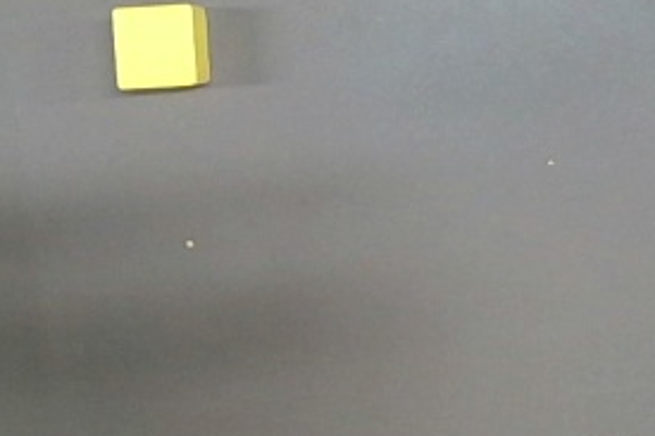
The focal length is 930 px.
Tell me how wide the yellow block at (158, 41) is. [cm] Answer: Approximately 5.6cm
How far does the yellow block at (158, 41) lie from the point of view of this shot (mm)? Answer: Approximately 560mm
